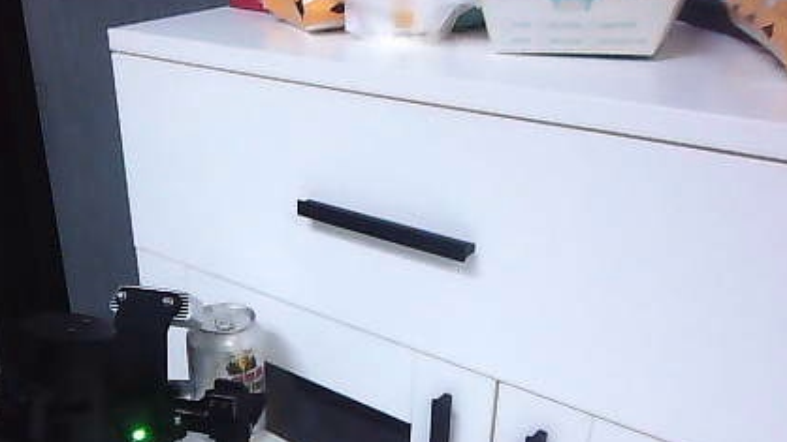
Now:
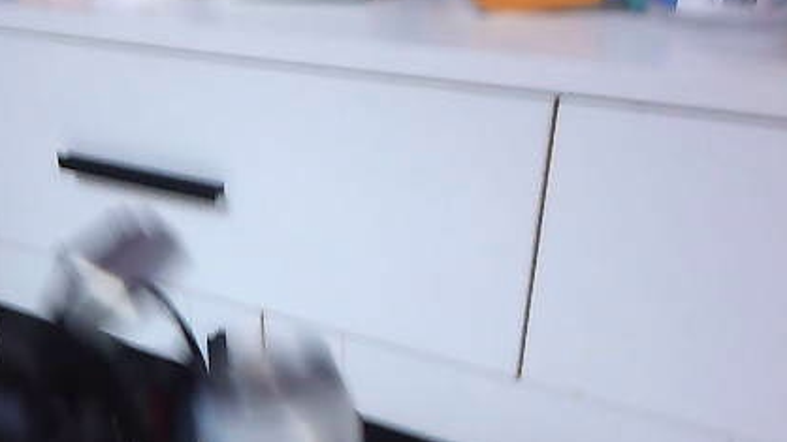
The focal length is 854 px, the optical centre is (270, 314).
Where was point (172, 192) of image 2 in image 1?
[415, 249]
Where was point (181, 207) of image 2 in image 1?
[424, 265]
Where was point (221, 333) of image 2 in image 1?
[447, 396]
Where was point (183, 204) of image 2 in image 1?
[426, 262]
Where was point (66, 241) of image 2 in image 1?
[293, 287]
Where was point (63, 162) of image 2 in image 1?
[301, 210]
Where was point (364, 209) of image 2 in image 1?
[639, 287]
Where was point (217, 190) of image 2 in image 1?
[466, 251]
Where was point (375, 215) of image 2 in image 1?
[652, 295]
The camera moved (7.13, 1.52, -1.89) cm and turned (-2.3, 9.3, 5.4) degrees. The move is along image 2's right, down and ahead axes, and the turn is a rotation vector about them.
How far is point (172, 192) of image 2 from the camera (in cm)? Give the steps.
Match in image 1: (415, 249)
Lens distortion: small
Corrected for the turn = (415, 249) rotated by (2.3, -9.3, -5.4) degrees = (267, 209)
Parallax in x = 267 − 172 = 95 px
Pixels from centre = 267 − 270 = -3 px
Depth = (focal length × move right − pixels from centre × move ahead) ÷ parallax = (854 × 7.13 − (-3) × (-1.89)) ÷ 95 = (6089.02 − 5.67) ÷ 95 = 6083.35 ÷ 95 = 64.0 cm
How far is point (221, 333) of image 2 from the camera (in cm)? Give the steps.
Match in image 1: (447, 396)
Lens distortion: small
Corrected for the turn = (447, 396) rotated by (2.3, -9.3, -5.4) degrees = (311, 350)
Parallax in x = 311 − 221 = 90 px
Pixels from centre = 311 − 270 = 41 px
Depth = (focal length × move right − pixels from centre × move ahead) ÷ parallax = (854 × 7.13 − 41 × (-1.89)) ÷ 90 = (6089.02 − (-77.49)) ÷ 90 = 6166.51 ÷ 90 = 68.5 cm
